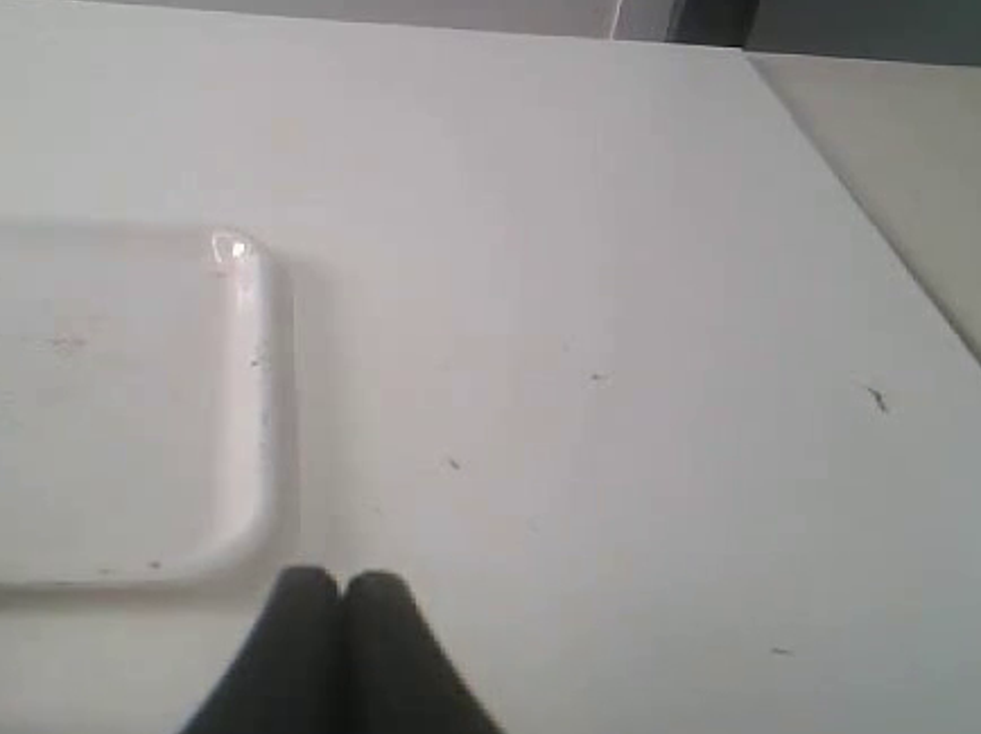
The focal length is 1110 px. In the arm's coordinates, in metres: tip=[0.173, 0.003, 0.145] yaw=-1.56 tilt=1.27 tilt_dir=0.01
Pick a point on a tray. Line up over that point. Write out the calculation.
Tray: at (30, 409)
Spot straight below the gripper: below the image
Offset right in the image ≈ -0.099 m
Offset up in the image ≈ 0.212 m
Image right, in the arm's axes = (cos(yaw), sin(yaw)) = (cos(-1.56), sin(-1.56)) = (0.011, -1.000)
Image up, in the arm's axes = (-sin(yaw), cos(yaw)) = (1.000, 0.011)
Move = offset right × image right + offset up × image up = -0.099 × (0.011, -1.000) + 0.212 × (1.000, 0.011) = (0.211, 0.101) m
Target = tip + move = (0.173, 0.003) + (0.211, 0.101) = (0.384, 0.104) m
Distance to move = √(0.211² + 0.101²) = 0.234 m
Lined up already (within 0.02 m)? 0.234 ≥ 0.02, so no
